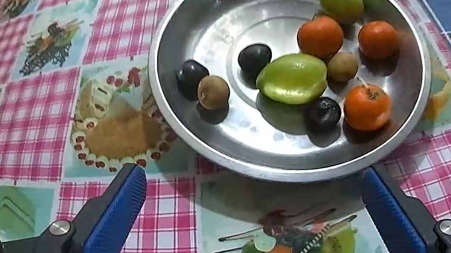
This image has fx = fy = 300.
Estimate the green fruit at <294, 78>'s real width, not how big it looks in the image. Measure in cm.
3.7 centimeters.
how far away is the steel bowl from the camera in this shot
Measure in cm.
29.6 centimeters.
Guess the length of the green fruit at <294, 78>. Measure in cm.
5.2 centimeters.
